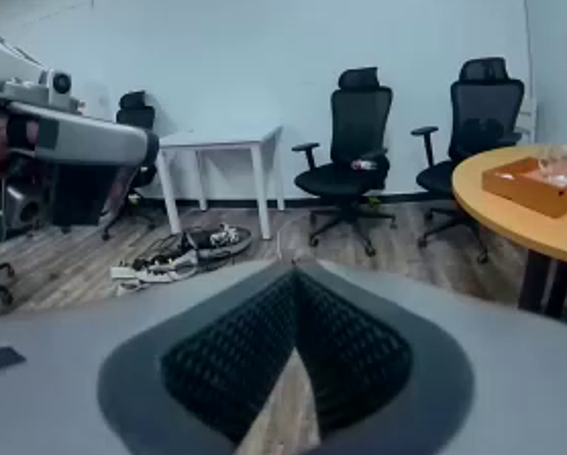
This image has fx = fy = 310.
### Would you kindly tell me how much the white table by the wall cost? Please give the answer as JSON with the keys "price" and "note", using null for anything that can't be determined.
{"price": null, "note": "The price can't be told from the photo."}

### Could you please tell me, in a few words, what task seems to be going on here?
No clear task; gripper closed and empty

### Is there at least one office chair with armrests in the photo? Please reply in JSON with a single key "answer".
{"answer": "yes"}

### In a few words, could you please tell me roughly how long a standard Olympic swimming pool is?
50 metres

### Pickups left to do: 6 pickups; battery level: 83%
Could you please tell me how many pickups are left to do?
6 pickups

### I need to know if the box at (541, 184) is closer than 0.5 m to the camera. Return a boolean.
False

